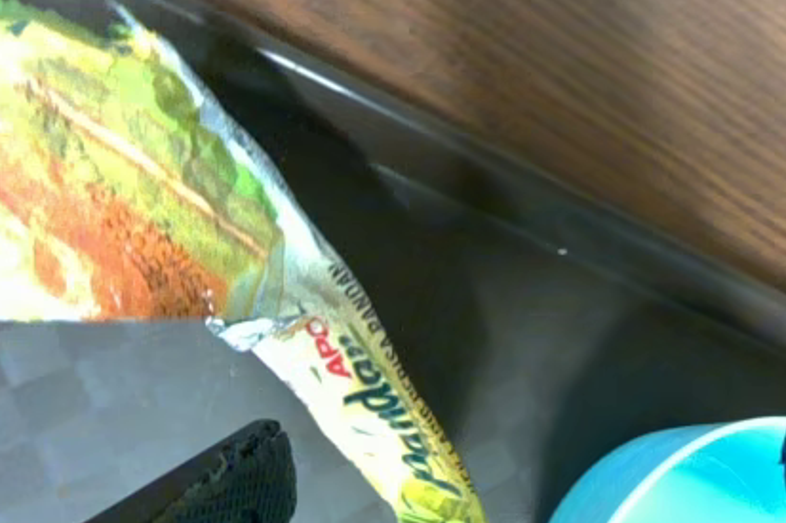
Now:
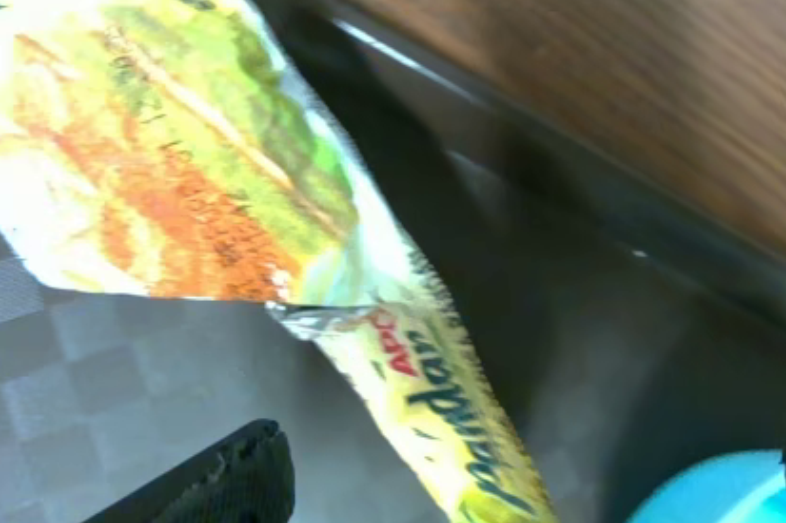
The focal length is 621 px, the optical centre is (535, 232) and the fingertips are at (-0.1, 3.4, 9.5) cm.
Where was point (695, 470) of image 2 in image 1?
[624, 448]
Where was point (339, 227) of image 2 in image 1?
[261, 246]
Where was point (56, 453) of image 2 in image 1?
[3, 473]
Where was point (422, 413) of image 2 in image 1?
[358, 412]
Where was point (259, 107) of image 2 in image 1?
[179, 142]
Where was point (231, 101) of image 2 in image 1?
[151, 139]
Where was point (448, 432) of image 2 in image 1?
[383, 428]
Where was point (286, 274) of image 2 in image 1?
[212, 292]
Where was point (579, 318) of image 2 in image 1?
[509, 315]
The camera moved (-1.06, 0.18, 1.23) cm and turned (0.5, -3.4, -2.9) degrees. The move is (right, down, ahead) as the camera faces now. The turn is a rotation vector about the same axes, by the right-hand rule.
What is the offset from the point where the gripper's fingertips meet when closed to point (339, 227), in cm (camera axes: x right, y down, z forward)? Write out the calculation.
In image 1: (261, 246)
Lens distortion: small
With the camera's turn undone = (261, 246) rotated by (-0.5, 3.4, 2.9) degrees = (303, 238)
Parallax in x = 303 - 339 = -36 px
Pixels from centre = 303 - 535 = -232 px
Depth = (focal length × move right - pixels from centre × move ahead) / parallax = (621 × (-1.06) - (-232) × 1.23) / (-36) = (-658.26 - (-285.36)) / (-36) = -372.9 / (-36) = 10.4 cm
Right of the camera = (x - centre x) × depth / focal length = (339 - 535) × 10.4 / 621 = -3.3 cm
Down from the camera = (y - centre y) × depth / focal length = (227 - 232) × 10.4 / 621 = -0.1 cm
From the fingertips = (right, down, depth) - fingertips = (-3.3, -0.1, 10.4) - (-0.1, 3.4, 9.5) = (-3.2, -3.5, 0.9) cm
If I closed now, would that point be between the fingertips? no
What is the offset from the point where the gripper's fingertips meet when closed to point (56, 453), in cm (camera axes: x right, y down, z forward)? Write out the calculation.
In image 1: (3, 473)
Lens distortion: small, but the point shifts too little to triangulate reliably
Estimated depth ≈ 13.0 cm
Right of the camera ≈ -10.2 cm
Down from the camera ≈ 4.7 cm
From the fingertips = (right, down, depth) - fingertips = (-10.2, 4.7, 13.0) - (-0.1, 3.4, 9.5) = (-10.1, 1.3, 3.5) cm
If I closed now, would that point be between the fingertips? no
